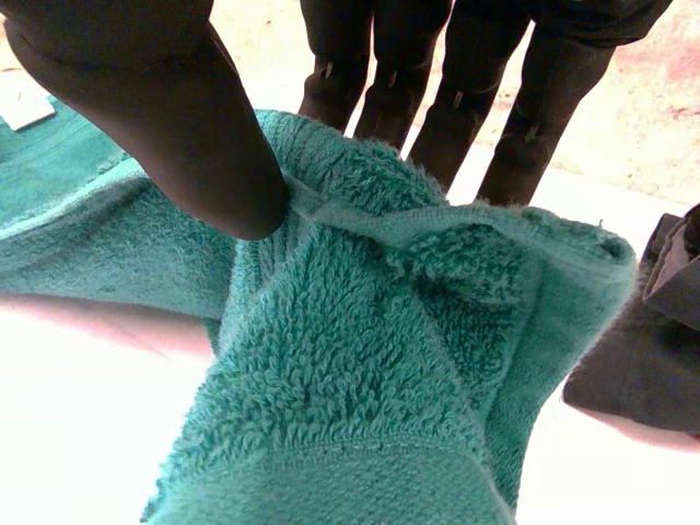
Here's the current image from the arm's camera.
Compute the depth of the dark cloth in camera coordinates. I need it in centimeters. No need to be exact. Digits only. It may not be in the frame, in which case answer "not visible".

26

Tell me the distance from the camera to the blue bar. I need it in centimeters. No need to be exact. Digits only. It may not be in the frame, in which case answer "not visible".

not visible

In this picture, how far from the camera is pixel (677, 219), in centimeters? No need to be exact. Digits only.

36

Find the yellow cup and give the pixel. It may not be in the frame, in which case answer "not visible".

not visible

Of pixel (688, 170) and pixel (651, 362), which sits deeper in the scene?

pixel (688, 170)

